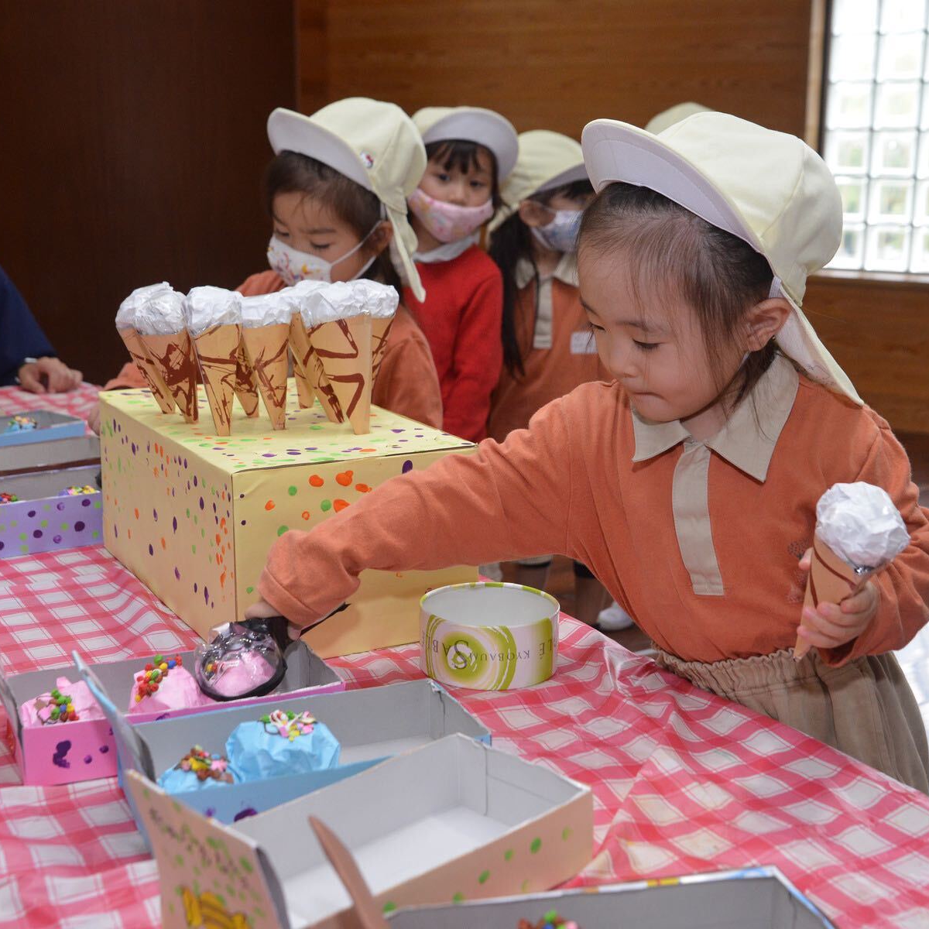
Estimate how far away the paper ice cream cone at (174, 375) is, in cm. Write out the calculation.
Edges: (148, 334), (194, 422)
Real size ≈ 11.9 cm
Size in the image = √((194 − 148)² + (422 − 334)²) = 99 px
Focal length ≈ 1170 px
Depth = focal length × real size / size in the image = 1170 × 11.9 / 99 = 140.6 cm
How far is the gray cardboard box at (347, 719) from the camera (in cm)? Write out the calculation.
Edges: (159, 775), (474, 716)
Real size ≈ 27.3 cm
Size in the image = √((474 − 159)² + (775 − 716)²) = 320 px
Depth = focal length × real size / size in the image = 1170 × 27.3 / 320 = 99.8 cm
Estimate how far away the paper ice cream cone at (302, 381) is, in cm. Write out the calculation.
Edges: (293, 346), (305, 408)
Real size ≈ 8.2 cm
Size in the image = √((305 − 293)² + (408 − 346)²) = 63 px
Depth = focal length × real size / size in the image = 1170 × 8.2 / 63 = 152.3 cm
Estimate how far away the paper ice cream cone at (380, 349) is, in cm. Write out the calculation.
Edges: (375, 317), (375, 380)
Real size ≈ 7.8 cm
Size in the image = 380 − 317 = 63 px
Depth = focal length × real size / size in the image = 1170 × 7.8 / 63 = 144.9 cm
